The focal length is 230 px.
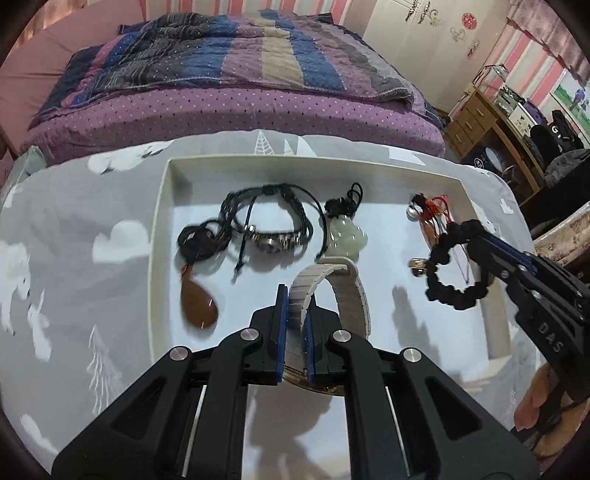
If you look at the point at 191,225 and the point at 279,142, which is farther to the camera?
the point at 279,142

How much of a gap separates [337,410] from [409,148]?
108.2 centimetres

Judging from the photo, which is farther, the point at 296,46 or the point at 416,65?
the point at 416,65

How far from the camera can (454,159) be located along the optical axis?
1.757m

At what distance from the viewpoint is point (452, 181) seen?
23.0 centimetres

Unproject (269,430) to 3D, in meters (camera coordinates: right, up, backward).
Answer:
(-0.018, -0.135, -0.114)

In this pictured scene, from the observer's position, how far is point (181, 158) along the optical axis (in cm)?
15.3

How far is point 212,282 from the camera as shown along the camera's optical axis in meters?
0.153

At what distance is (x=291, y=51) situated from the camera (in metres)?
0.847

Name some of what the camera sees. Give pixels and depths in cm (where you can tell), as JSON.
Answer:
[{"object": "white tray", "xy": [157, 236], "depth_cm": 13.0}, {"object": "wooden desk", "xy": [490, 126]}, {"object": "pale jade pendant", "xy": [345, 236], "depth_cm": 18.1}, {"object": "brown teardrop pendant", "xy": [197, 307], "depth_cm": 13.5}, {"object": "black corded bracelet", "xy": [273, 229]}, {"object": "cream-banded wristwatch", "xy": [350, 292], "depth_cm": 12.7}]

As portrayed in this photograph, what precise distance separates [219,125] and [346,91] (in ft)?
1.667

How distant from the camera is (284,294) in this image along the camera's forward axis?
0.346 ft

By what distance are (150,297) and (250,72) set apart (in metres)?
0.870

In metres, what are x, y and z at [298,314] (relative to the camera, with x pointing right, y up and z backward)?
(0.002, -0.034, -0.094)

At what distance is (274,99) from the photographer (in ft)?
2.332

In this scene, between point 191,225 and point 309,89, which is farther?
point 309,89

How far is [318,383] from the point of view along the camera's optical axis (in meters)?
0.060

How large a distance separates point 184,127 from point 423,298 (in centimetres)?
85.3
